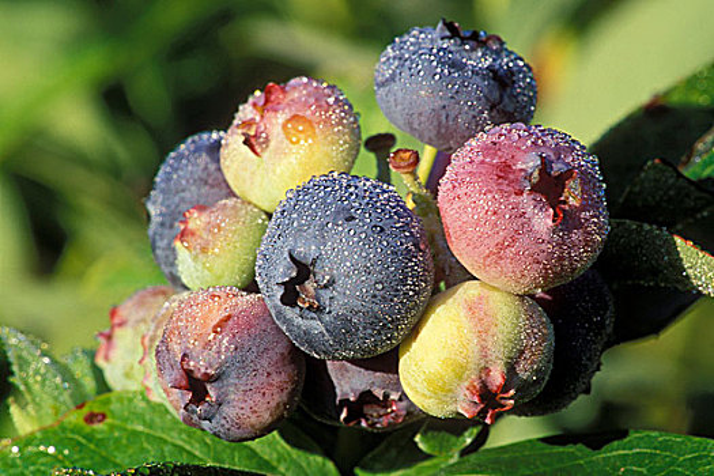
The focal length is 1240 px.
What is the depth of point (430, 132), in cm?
10.9
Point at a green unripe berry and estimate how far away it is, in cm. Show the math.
Position in the image: (476, 352)
Edges: (401, 381), (550, 324)
Apparent size = sqrt((550 - 401)^2 + (381 - 324)^2) = 160 px
Actual size: about 1.3 cm
Depth = focal length * actual size / apparent size = 1240 * 1.3 / 160 = 10.1 cm
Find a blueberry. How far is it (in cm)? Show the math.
Position in the image: (344, 267)
Edges: (331, 173), (358, 358)
Apparent size = sqrt((358 - 331)^2 + (358 - 173)^2) = 187 px
Actual size: about 1.5 cm
Depth = focal length * actual size / apparent size = 1240 * 1.5 / 187 = 9.9 cm
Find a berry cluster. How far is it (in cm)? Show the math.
Position in the image: (374, 257)
Edges: (101, 335), (603, 196)
Apparent size = sqrt((603 - 101)^2 + (335 - 196)^2) = 521 px
Actual size: about 4.3 cm
Depth = focal length * actual size / apparent size = 1240 * 4.3 / 521 = 10.2 cm
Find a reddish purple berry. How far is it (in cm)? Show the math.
Position in the image: (524, 207)
Edges: (460, 148), (589, 265)
Apparent size = sqrt((589 - 460)^2 + (265 - 148)^2) = 174 px
Actual size: about 1.4 cm
Depth = focal length * actual size / apparent size = 1240 * 1.4 / 174 = 10.0 cm
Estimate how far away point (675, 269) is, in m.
0.11
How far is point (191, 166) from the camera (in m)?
0.12
